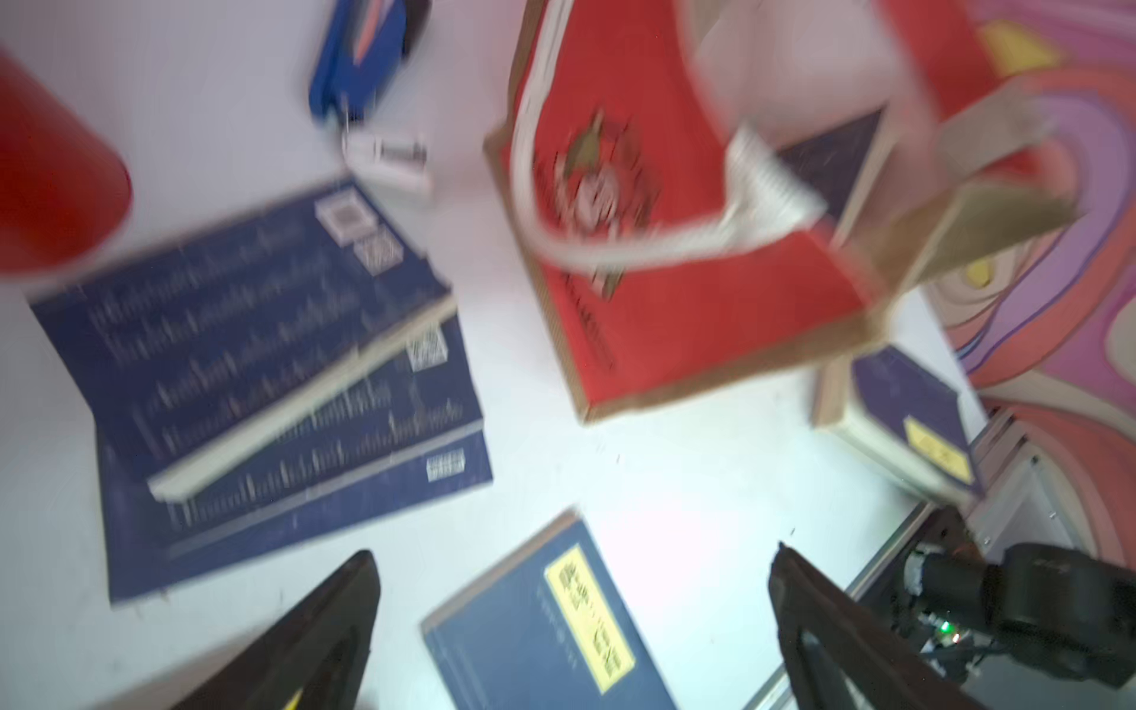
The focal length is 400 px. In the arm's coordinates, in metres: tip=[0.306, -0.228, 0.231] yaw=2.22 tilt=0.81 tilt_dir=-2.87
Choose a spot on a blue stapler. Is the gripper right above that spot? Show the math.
Blue stapler: at (376, 28)
Spot straight below the gripper: (463, 502)
Error right in the image ≈ -0.096 m
Error up in the image ≈ 0.350 m
Image right, in the arm's axes = (cos(yaw), sin(yaw)) = (cos(2.22), sin(2.22)) = (-0.605, 0.797)
Image up, in the arm's axes = (-sin(yaw), cos(yaw)) = (-0.797, -0.605)
Move = error right * image right + error up * image up = -0.096 * (-0.605, 0.797) + 0.350 * (-0.797, -0.605) = (-0.221, -0.288) m
Goal = tip + move = (0.306, -0.228) + (-0.221, -0.288) = (0.085, -0.516) m
Distance to move = sqrt((-0.221)^2 + (-0.288)^2) = 0.363 m
Lined up (within 0.02 m)? 0.363 >= 0.02, so no
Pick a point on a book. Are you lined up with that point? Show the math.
Book: at (534, 639)
Spot straight below the gripper: (463, 502)
Error right in the image ≈ 0.055 m
Error up in the image ≈ -0.091 m
Image right, in the arm's axes = (cos(yaw), sin(yaw)) = (cos(2.22), sin(2.22)) = (-0.605, 0.797)
Image up, in the arm's axes = (-sin(yaw), cos(yaw)) = (-0.797, -0.605)
Move = error right * image right + error up * image up = 0.055 * (-0.605, 0.797) + (-0.091) * (-0.797, -0.605) = (0.039, 0.099) m
Goal = tip + move = (0.306, -0.228) + (0.039, 0.099) = (0.345, -0.129) m
Distance to move = sqrt(0.039^2 + 0.099^2) = 0.106 m
Lined up (within 0.02 m)? 0.106 >= 0.02, so no
